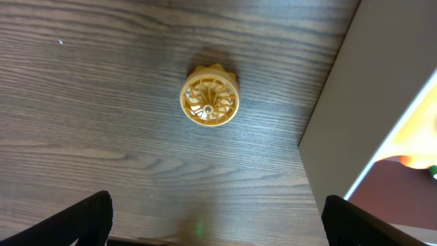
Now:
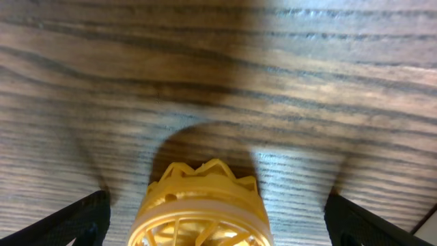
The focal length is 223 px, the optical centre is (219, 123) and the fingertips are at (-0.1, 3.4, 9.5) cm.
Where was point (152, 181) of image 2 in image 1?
[189, 73]
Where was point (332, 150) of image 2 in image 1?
[267, 58]
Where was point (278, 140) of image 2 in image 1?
[244, 53]
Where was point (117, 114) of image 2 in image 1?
[175, 41]
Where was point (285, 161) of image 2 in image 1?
[248, 65]
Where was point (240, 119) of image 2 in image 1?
[227, 44]
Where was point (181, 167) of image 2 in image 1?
[202, 66]
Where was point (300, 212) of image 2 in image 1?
[257, 95]
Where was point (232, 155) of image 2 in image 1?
[224, 62]
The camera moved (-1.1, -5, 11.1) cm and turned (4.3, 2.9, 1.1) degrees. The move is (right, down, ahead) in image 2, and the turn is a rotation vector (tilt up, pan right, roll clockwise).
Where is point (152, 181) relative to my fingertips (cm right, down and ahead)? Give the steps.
Match in image 1: (189, 73)
Lens distortion: small
Without the rotation = (189, 73) rotated by (-4.3, -2.9, -1.1) degrees = (177, 91)
Parallax in y = 91 - 181 = -90 px
Pixels from centre = 91 - 123 = -32 px
Depth = (focal length * move down - pixels from centre * move ahead) / parallax = (223 * (-5) - (-32) * 11.1) / (-90) = (-1115 - (-355.2)) / (-90) = -759.8 / (-90) = 8.4 cm
Right of the camera = (x - centre x) * depth / focal length = (152 - 219) * 8.4 / 223 = -2.5 cm
Down from the camera = (y - centre y) * depth / focal length = (181 - 123) * 8.4 / 223 = 2.2 cm
From the fingertips = (right, down, depth) - fingertips = (-2.5, 2.2, 8.4) - (-0.1, 3.4, 9.5) = (-2.4, -1.2, -1.1) cm
Between the fingers? maybe
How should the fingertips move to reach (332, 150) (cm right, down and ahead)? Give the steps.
Match in image 1: (267, 58)
Lens distortion: small
Without the rotation = (267, 58) rotated by (-4.3, -2.9, -1.1) degrees = (253, 76)
Parallax in x = 253 - 332 = -79 px
Pixels from centre = 253 - 219 = 34 px
Depth = (focal length * move right - pixels from centre * move ahead) / parallax = (223 * (-1.1) - 34 * 11.1) / (-79) = (-245.3 - 377.4) / (-79) = -622.7 / (-79) = 7.9 cm
Right of the camera = (x - centre x) * depth / focal length = (332 - 219) * 7.9 / 223 = 4.0 cm
Down from the camera = (y - centre y) * depth / focal length = (150 - 123) * 7.9 / 223 = 1.0 cm
From the fingertips = (right, down, depth) - fingertips = (4.0, 1.0, 7.9) - (-0.1, 3.4, 9.5) = (4.1, -2.4, -1.6) cm
Between the fingers? no
